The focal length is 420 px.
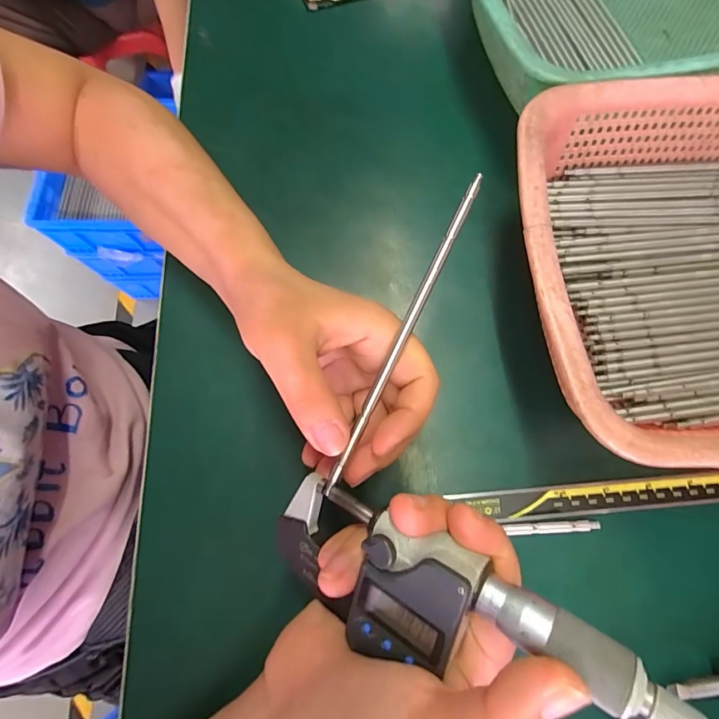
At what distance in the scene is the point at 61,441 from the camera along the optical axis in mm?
305

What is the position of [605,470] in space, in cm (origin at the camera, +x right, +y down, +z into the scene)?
(14.6, 6.4, 23.9)

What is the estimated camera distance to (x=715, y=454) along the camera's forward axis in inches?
6.77

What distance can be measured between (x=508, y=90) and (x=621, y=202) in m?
0.128

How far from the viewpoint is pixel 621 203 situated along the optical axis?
0.270m

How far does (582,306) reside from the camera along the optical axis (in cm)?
25.3

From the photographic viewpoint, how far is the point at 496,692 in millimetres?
129

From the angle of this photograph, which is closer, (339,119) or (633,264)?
(633,264)

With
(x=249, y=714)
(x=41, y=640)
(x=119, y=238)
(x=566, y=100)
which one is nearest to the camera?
(x=249, y=714)

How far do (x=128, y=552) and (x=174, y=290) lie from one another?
0.658ft

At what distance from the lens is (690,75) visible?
228 millimetres

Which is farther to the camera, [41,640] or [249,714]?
[41,640]

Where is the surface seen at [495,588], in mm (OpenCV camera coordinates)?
(49, 79, 148)

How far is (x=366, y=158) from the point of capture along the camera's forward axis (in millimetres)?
318

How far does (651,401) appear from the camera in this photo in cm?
23.1

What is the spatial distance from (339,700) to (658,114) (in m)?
0.343

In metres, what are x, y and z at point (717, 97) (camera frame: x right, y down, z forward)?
(0.222, -0.163, 0.230)

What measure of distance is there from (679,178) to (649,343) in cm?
13.1

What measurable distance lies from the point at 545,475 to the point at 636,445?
7.4 cm

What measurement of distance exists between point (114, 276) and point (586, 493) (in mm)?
1010

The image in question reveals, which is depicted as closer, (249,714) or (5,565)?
(249,714)

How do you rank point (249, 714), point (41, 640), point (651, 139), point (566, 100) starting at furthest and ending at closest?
point (41, 640) → point (651, 139) → point (566, 100) → point (249, 714)

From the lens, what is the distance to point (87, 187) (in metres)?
0.825
